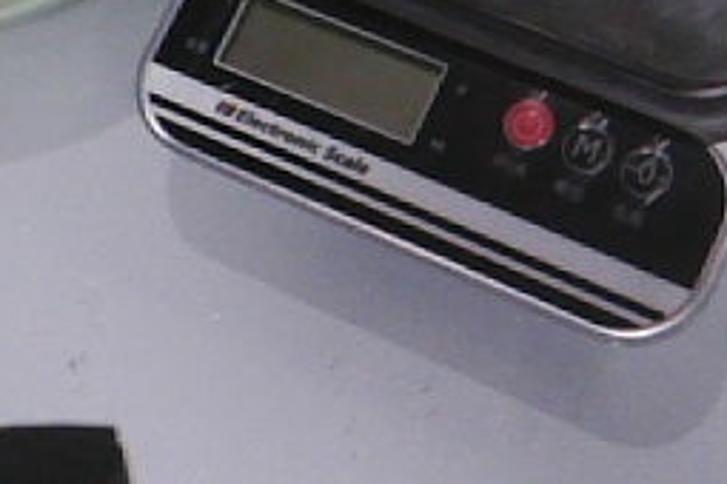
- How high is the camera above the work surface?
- 12.9 in
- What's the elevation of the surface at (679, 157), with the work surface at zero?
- 1.0 in
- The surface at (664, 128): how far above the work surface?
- 1.0 in
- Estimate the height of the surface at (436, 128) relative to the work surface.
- 1.0 in
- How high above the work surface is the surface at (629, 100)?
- 0.9 in
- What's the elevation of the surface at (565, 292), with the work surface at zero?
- 0.9 in
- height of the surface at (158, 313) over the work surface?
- 0.0 in
